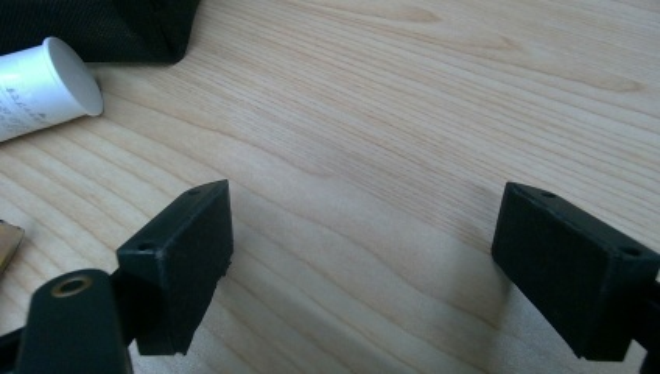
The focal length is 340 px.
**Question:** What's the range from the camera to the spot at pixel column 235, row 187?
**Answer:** 0.111 meters.

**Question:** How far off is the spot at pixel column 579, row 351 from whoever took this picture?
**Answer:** 0.062 meters.

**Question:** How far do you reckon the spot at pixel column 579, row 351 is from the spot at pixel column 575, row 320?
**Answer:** 0.005 meters.

